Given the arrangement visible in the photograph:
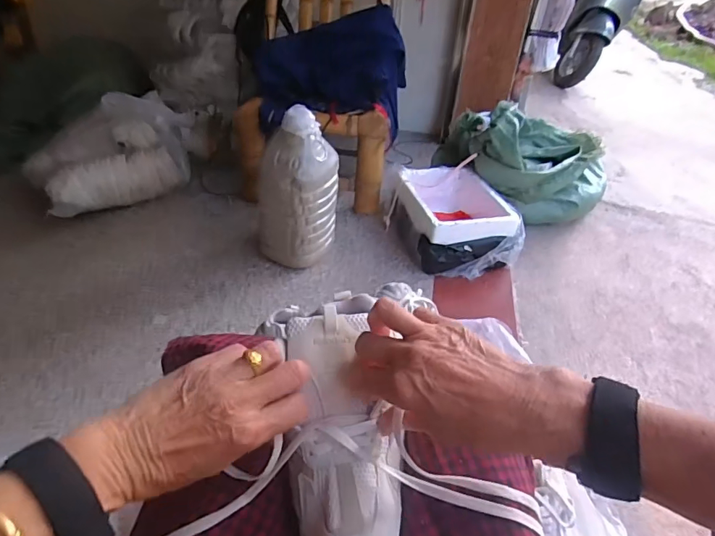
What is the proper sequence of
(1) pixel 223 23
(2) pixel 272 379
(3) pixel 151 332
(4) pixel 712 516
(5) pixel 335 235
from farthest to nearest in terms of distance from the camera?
(1) pixel 223 23 > (5) pixel 335 235 > (3) pixel 151 332 > (2) pixel 272 379 > (4) pixel 712 516

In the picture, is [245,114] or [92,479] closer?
[92,479]

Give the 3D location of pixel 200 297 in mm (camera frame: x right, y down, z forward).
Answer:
(-392, 73, 1158)

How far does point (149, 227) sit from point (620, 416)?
1.394 meters

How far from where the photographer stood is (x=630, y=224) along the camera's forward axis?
1.633 meters

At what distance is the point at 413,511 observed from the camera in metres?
0.358

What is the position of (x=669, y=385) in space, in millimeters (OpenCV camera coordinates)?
(726, 274, 1078)

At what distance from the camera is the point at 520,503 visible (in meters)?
0.361

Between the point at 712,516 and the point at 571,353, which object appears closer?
the point at 712,516

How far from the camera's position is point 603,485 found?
0.249 metres

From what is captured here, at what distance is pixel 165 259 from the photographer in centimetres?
127.9

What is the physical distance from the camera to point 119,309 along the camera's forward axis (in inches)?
43.58

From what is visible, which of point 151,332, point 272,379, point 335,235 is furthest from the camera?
point 335,235

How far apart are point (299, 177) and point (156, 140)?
2.044 ft

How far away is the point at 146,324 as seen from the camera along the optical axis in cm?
107.2

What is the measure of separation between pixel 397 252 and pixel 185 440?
1113 mm

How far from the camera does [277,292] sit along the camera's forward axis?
118.4cm

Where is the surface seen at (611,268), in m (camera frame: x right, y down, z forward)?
(0.777, 0.001, 1.418)

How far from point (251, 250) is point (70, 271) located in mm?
470

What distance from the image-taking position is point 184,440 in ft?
0.931

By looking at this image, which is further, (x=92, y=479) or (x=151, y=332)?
(x=151, y=332)

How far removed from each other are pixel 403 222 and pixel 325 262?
261 millimetres

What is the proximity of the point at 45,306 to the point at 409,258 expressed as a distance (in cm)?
93.1
